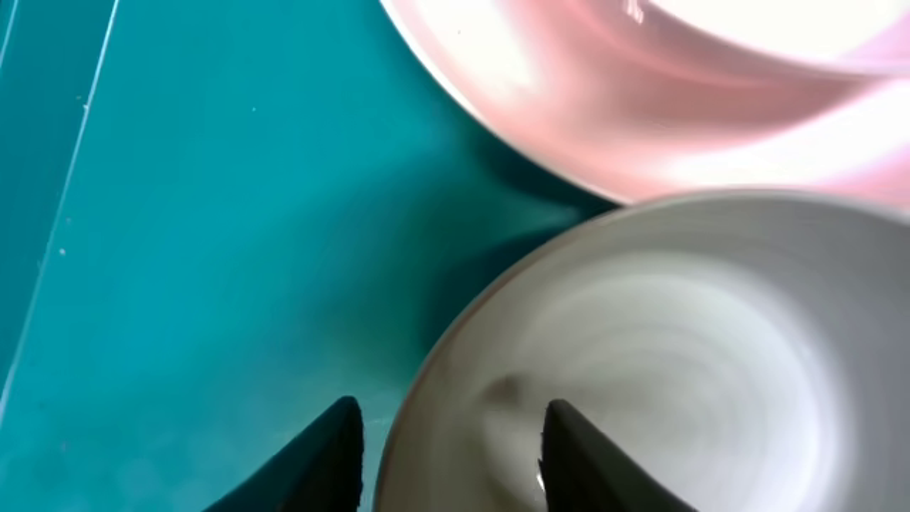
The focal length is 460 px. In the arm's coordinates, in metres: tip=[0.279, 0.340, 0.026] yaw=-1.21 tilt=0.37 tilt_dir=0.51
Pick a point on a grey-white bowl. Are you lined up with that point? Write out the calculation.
Grey-white bowl: at (705, 315)
Going straight down, the gripper lands at: (455, 388)
Error right in the image ≈ 0.061 m
Error up in the image ≈ 0.020 m
Image right, in the arm's axes = (cos(yaw), sin(yaw)) = (cos(-1.21), sin(-1.21)) = (0.353, -0.936)
Image up, in the arm's axes = (-sin(yaw), cos(yaw)) = (0.936, 0.353)
Move = error right × image right + error up × image up = 0.061 × (0.353, -0.936) + 0.020 × (0.936, 0.353) = (0.040, -0.050) m
New position = tip + move = (0.279, 0.340) + (0.040, -0.050) = (0.319, 0.290) m
Distance to move = √(0.040² + (-0.050)²) = 0.064 m
Lined up (within 0.02 m)? 0.064 ≥ 0.02, so no
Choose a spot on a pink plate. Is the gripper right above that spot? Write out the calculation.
Pink plate: at (646, 127)
Going straight down, the gripper lands at: (455, 388)
Error right in the image ≈ 0.046 m
Error up in the image ≈ 0.064 m
Image right, in the arm's axes = (cos(yaw), sin(yaw)) = (cos(-1.21), sin(-1.21)) = (0.353, -0.936)
Image up, in the arm's axes = (-sin(yaw), cos(yaw)) = (0.936, 0.353)
Move = error right × image right + error up × image up = 0.046 × (0.353, -0.936) + 0.064 × (0.936, 0.353) = (0.076, -0.020) m
New position = tip + move = (0.279, 0.340) + (0.076, -0.020) = (0.355, 0.320) m
Distance to move = √(0.076² + (-0.020)²) = 0.079 m
Lined up (within 0.02 m)? 0.079 ≥ 0.02, so no
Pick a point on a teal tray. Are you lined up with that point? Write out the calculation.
Teal tray: at (266, 208)
Going straight down, the gripper lands at: (455, 388)
Error right in the image ≈ -0.052 m
Error up in the image ≈ 0.045 m
Image right, in the arm's axes = (cos(yaw), sin(yaw)) = (cos(-1.21), sin(-1.21)) = (0.353, -0.936)
Image up, in the arm's axes = (-sin(yaw), cos(yaw)) = (0.936, 0.353)
Move = error right × image right + error up × image up = -0.052 × (0.353, -0.936) + 0.045 × (0.936, 0.353) = (0.024, 0.065) m
New position = tip + move = (0.279, 0.340) + (0.024, 0.065) = (0.303, 0.405) m
Distance to move = √(0.024² + 0.065²) = 0.069 m
Lined up (within 0.02 m)? 0.069 ≥ 0.02, so no
